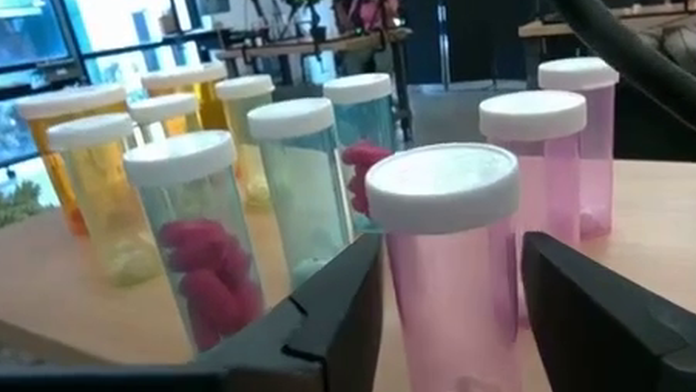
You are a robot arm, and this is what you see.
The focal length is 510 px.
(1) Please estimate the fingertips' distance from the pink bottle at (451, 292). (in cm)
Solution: 1.3
